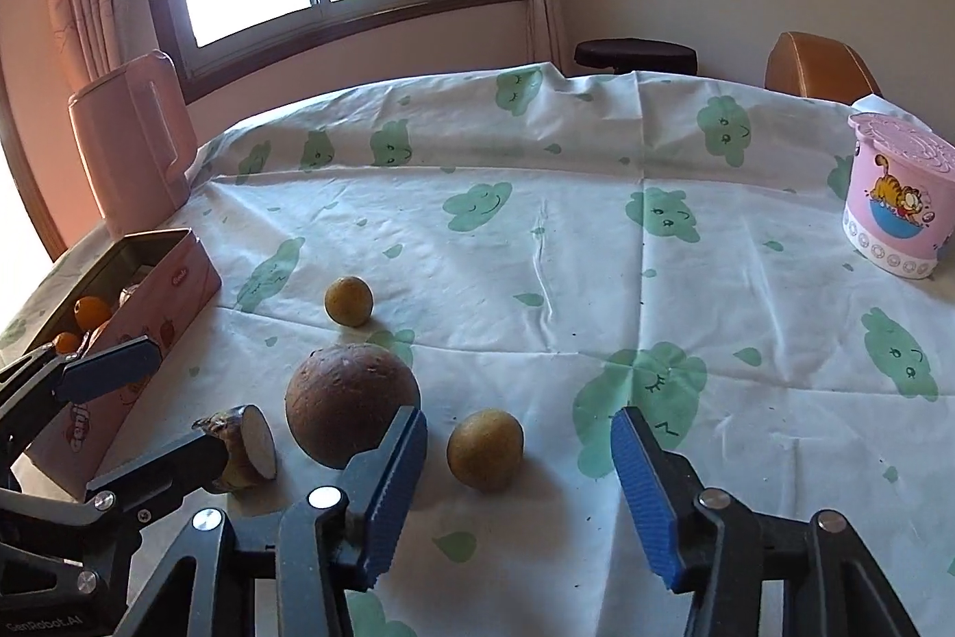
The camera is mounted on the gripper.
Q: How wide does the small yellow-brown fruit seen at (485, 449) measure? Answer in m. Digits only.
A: 0.025
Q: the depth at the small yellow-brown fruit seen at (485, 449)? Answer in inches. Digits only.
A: 5.0
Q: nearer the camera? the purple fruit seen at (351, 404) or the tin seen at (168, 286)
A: purple fruit
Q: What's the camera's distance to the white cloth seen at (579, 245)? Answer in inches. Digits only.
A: 9.2
